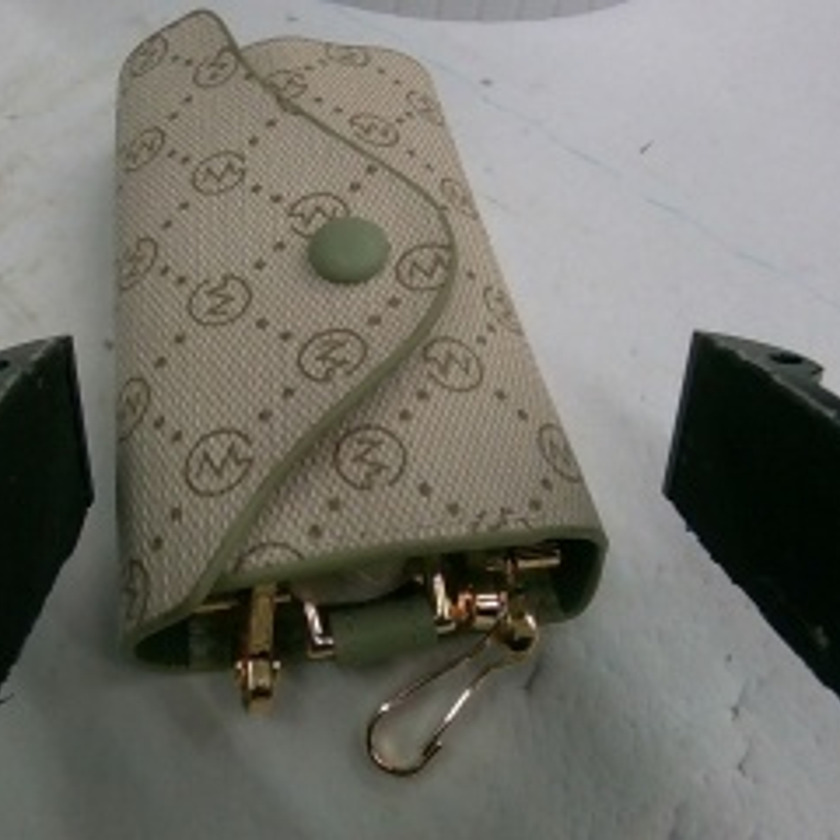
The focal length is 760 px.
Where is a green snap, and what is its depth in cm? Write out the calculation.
Position in the image: (348, 257)
Edge pixels: (309, 252), (390, 252)
Span in pixels = 390 - 309 = 81 px
Real span ≈ 1.0 cm
Depth = focal length * real span / span in pixels = 760 * 1.0 / 81 = 9.4 cm
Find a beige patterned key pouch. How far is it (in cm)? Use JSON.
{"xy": [348, 390], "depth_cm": 8.7}
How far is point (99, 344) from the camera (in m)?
0.125
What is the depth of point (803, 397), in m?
0.081
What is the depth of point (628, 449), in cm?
12.4
